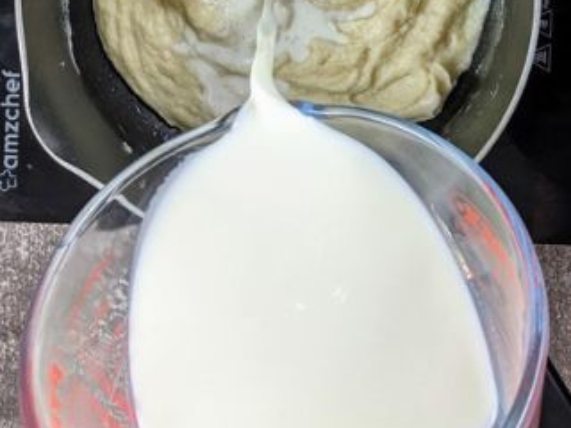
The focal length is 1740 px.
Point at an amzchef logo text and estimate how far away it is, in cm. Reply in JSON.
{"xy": [11, 129], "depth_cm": 77.3}
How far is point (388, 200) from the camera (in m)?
0.65
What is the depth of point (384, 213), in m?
0.65
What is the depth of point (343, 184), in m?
0.65
